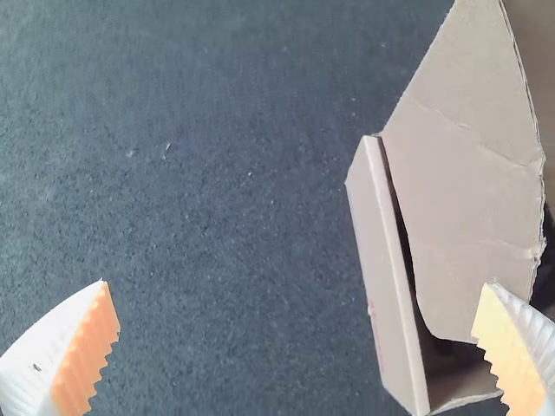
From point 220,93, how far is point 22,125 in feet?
0.51

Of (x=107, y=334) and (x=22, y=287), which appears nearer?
(x=107, y=334)

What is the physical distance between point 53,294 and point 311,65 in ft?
0.75

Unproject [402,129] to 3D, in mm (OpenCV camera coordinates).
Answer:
(40, -33, 178)

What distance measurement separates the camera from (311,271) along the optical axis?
0.28 meters

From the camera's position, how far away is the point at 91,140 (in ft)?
0.96

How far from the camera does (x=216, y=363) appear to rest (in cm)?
26.9

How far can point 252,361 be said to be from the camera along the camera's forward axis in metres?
0.27

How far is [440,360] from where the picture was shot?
19.0 centimetres

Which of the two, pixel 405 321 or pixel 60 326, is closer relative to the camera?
pixel 60 326

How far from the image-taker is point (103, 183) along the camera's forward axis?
0.942ft

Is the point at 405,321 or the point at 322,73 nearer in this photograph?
the point at 405,321

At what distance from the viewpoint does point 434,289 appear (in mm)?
176

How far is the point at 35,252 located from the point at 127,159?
0.305 feet

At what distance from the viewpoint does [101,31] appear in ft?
1.01

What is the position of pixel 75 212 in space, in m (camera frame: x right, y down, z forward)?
(-0.147, -0.003, 0.283)

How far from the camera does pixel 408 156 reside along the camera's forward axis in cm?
17.9

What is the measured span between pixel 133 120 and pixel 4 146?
112 millimetres

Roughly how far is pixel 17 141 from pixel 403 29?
0.964ft

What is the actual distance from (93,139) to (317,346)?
19.8 centimetres

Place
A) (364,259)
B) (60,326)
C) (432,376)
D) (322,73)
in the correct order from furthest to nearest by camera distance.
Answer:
(322,73), (364,259), (432,376), (60,326)

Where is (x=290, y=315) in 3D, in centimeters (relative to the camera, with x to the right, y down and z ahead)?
(-0.5, 5.7, 27.5)

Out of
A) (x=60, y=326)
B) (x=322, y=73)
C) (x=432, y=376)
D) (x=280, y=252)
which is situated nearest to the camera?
(x=60, y=326)
